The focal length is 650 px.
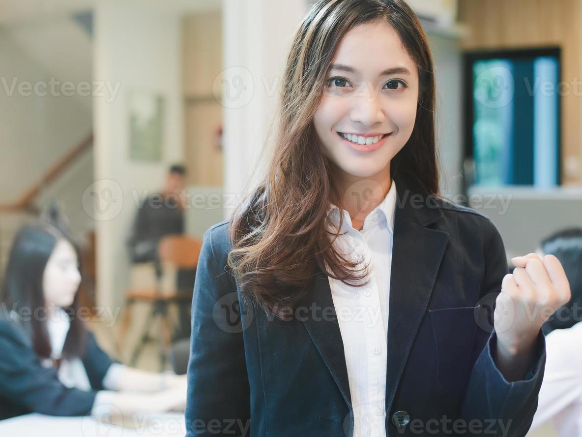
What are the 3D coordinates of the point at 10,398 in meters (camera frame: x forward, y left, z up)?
(2.07, 0.90, -0.58)

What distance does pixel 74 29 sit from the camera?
113 inches

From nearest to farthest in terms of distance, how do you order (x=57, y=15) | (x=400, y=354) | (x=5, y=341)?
1. (x=400, y=354)
2. (x=5, y=341)
3. (x=57, y=15)

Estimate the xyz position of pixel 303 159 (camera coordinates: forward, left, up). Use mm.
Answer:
(1029, -20, 93)

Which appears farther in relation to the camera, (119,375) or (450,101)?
(450,101)

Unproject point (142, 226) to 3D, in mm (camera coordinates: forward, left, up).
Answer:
(3062, 702, -36)

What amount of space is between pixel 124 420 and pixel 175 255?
1.44m

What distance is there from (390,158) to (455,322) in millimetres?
273

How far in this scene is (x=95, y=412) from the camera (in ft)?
6.33

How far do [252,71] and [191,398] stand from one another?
7.18 ft

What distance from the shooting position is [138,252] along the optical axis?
3.09 m

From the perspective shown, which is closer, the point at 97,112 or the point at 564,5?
the point at 97,112

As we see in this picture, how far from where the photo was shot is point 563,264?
1869 mm

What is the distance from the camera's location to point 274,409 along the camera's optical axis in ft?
3.24

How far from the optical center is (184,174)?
3.14 meters

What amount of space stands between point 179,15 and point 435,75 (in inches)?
88.6

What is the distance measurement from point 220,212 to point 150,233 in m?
0.35

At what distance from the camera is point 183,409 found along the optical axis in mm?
1980

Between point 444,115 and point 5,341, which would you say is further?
point 444,115

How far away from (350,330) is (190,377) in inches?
10.2

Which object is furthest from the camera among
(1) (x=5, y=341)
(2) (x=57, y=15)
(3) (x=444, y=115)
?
(3) (x=444, y=115)

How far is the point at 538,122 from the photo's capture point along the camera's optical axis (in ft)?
20.3

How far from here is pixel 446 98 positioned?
5.83 m
